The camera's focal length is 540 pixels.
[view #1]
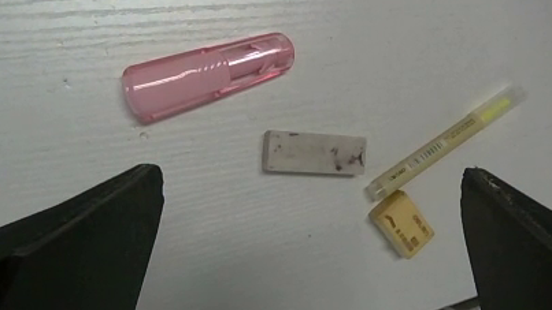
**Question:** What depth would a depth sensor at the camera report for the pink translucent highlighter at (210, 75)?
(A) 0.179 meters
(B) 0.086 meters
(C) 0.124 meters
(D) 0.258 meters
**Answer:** D

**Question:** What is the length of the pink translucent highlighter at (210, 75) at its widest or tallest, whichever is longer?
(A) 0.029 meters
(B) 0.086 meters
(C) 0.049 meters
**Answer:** B

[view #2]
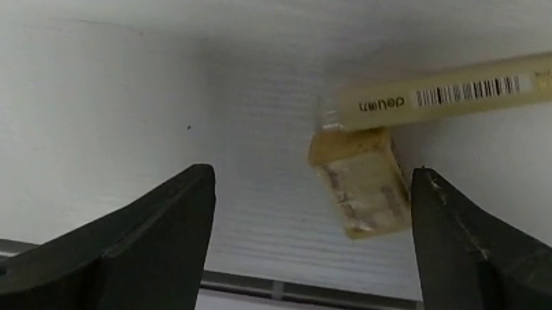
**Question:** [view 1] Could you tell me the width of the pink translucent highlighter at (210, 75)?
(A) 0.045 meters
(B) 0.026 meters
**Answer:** B

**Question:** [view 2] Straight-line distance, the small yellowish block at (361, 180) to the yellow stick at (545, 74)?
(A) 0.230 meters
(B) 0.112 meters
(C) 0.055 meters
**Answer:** C

